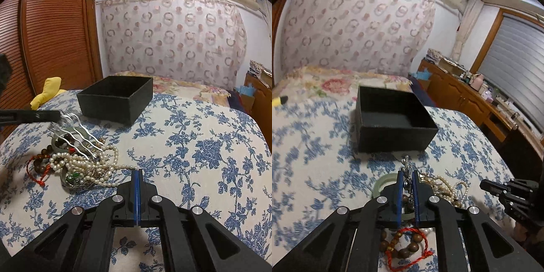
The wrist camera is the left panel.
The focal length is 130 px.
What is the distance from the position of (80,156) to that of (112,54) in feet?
7.613

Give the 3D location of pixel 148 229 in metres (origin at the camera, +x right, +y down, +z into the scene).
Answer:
(0.013, 0.097, 0.109)

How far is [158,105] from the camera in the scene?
11.60 inches

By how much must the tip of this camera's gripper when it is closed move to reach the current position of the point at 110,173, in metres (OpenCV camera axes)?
(-0.035, 0.007, 0.035)

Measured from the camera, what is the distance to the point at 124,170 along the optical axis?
0.168 meters

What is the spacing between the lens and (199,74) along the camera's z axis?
169.0 centimetres

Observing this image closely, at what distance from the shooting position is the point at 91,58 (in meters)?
1.142

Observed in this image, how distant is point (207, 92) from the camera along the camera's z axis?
102.7 centimetres

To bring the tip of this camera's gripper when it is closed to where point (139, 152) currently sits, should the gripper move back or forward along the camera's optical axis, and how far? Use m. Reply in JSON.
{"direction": "forward", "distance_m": 0.063}

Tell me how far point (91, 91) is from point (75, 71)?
100.3cm

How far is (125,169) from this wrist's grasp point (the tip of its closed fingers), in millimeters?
45

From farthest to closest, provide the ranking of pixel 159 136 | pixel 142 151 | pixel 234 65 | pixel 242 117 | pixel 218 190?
pixel 234 65
pixel 242 117
pixel 159 136
pixel 142 151
pixel 218 190

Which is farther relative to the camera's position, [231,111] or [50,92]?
[50,92]

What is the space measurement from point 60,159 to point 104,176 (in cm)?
7.5

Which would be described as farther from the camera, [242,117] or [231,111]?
[231,111]

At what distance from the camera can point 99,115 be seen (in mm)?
256

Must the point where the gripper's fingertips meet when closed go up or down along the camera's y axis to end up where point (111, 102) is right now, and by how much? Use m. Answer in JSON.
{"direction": "up", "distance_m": 0.101}

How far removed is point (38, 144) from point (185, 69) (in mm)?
2090

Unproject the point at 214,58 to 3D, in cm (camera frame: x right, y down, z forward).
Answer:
(116.7, -117.3, 141.2)

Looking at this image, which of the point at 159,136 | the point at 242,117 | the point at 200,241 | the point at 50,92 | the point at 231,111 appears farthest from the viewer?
the point at 50,92

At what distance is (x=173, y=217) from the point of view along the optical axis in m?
0.060

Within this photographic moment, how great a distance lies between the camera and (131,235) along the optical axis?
0.341ft

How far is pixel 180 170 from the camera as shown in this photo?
16.1 cm

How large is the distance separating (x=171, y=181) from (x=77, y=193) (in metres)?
0.122

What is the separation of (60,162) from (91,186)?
2.21 inches

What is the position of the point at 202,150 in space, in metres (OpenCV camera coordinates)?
(0.104, 0.022, 0.183)

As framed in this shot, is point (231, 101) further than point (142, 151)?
Yes
